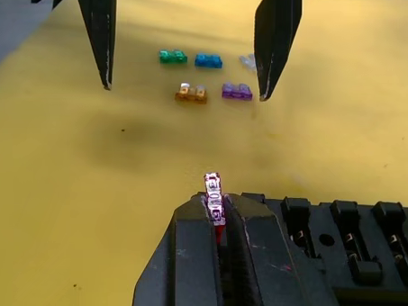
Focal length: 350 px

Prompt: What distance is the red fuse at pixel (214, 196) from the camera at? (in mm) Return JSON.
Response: {"answer_mm": 108}

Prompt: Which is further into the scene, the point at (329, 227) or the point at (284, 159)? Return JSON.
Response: {"answer": "point at (284, 159)"}

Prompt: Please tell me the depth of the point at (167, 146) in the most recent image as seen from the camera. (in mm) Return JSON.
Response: {"answer_mm": 189}

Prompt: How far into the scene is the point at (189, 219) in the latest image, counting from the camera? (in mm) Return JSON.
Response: {"answer_mm": 75}

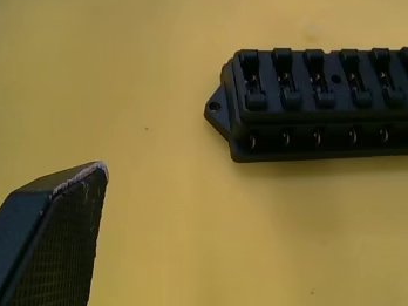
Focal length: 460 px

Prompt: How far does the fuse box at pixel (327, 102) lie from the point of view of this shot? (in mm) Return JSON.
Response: {"answer_mm": 184}

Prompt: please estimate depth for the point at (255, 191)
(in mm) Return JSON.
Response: {"answer_mm": 204}

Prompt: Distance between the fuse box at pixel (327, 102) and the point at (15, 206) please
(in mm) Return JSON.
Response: {"answer_mm": 140}

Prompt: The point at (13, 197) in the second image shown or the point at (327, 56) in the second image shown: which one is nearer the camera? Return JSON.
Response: {"answer": "point at (13, 197) in the second image shown"}

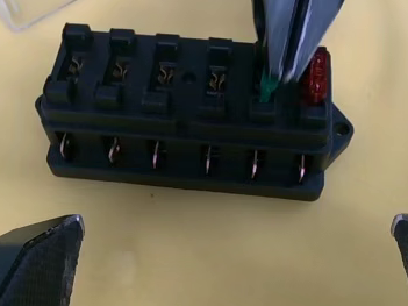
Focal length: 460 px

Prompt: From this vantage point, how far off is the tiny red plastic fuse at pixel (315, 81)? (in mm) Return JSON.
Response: {"answer_mm": 130}

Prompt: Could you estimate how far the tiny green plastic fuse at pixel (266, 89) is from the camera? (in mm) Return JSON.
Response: {"answer_mm": 130}

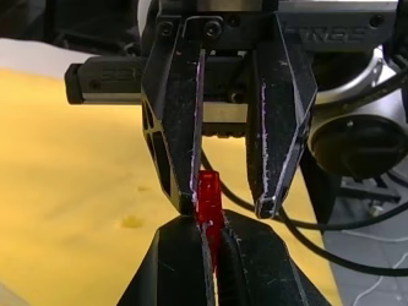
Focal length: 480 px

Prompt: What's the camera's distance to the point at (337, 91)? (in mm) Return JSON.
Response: {"answer_mm": 312}

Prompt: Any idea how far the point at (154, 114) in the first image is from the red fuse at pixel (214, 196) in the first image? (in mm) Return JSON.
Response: {"answer_mm": 112}

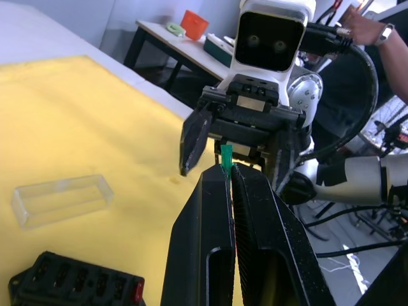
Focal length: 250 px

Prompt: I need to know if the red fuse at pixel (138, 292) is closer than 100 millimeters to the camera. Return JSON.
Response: {"answer": false}

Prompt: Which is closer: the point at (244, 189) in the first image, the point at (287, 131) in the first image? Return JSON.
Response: {"answer": "point at (244, 189) in the first image"}

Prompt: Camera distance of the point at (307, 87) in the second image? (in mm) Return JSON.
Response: {"answer_mm": 191}

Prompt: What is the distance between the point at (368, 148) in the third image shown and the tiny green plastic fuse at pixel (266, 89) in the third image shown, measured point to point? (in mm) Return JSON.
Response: {"answer_mm": 51}

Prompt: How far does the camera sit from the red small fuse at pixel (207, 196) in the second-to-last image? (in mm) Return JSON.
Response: {"answer_mm": 92}

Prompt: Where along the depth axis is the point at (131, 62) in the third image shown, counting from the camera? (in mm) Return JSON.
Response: {"answer_mm": 146}

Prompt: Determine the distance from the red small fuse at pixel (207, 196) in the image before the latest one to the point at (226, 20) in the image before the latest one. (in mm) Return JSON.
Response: {"answer_mm": 70}

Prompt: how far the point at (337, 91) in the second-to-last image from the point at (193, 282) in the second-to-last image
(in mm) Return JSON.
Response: {"answer_mm": 262}

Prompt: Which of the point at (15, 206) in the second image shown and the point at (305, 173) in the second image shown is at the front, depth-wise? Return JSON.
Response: {"answer": "point at (15, 206) in the second image shown"}

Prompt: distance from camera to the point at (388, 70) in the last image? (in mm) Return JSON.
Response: {"answer_mm": 825}

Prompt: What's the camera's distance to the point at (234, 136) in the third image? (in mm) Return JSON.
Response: {"answer_mm": 134}

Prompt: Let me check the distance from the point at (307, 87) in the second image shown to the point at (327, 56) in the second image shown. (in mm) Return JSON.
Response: {"answer_mm": 21}

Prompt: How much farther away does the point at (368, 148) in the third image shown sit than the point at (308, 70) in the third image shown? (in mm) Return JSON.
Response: {"answer_mm": 26}

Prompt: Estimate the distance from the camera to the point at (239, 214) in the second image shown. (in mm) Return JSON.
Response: {"answer_mm": 199}

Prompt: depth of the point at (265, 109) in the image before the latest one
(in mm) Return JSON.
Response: {"answer_mm": 115}

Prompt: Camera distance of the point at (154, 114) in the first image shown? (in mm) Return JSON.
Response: {"answer_mm": 209}

